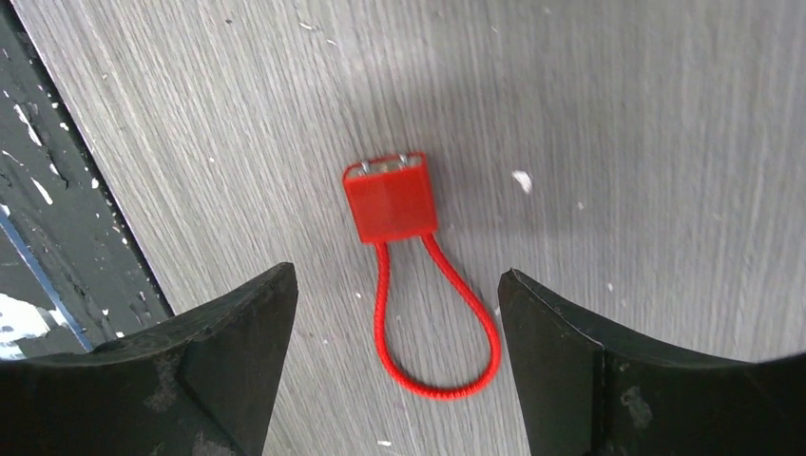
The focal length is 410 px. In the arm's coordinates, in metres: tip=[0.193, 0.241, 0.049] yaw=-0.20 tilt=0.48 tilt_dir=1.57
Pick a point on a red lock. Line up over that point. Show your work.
Red lock: pixel (391, 198)
Spot straight below the gripper: (403, 247)
Gap right in the image ≈ -0.005 m
Gap up in the image ≈ 0.021 m
Image right, in the arm's axes = (cos(yaw), sin(yaw)) = (cos(-0.20), sin(-0.20)) = (0.980, -0.199)
Image up, in the arm's axes = (-sin(yaw), cos(yaw)) = (0.199, 0.980)
Move = gap right · image right + gap up · image up = -0.005 · (0.980, -0.199) + 0.021 · (0.199, 0.980) = (-0.001, 0.022) m
Target = tip + move = (0.193, 0.241) + (-0.001, 0.022) = (0.192, 0.263) m
Length of the move = √((-0.001)² + 0.022²) = 0.022 m
Lined up before moving (within 0.02 m)? 0.022 ≥ 0.02, so no
